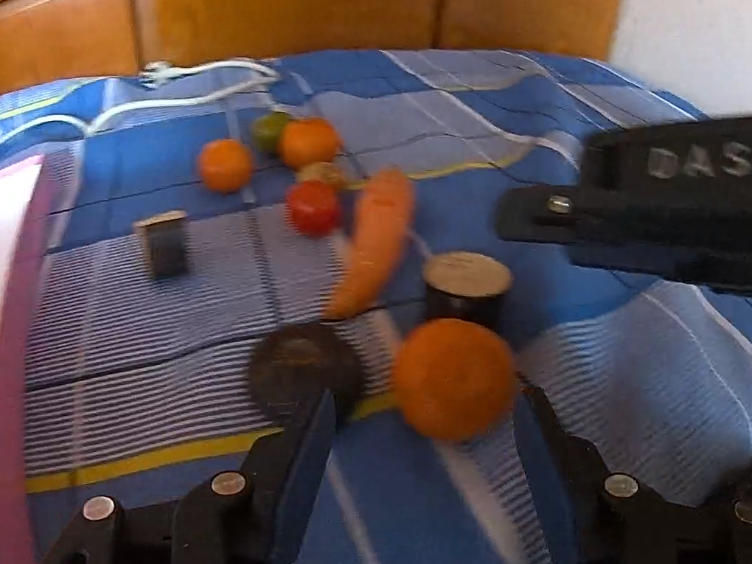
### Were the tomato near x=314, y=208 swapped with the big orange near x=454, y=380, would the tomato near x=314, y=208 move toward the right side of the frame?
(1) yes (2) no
1

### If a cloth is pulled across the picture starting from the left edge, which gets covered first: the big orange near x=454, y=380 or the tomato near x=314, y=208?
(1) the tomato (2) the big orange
1

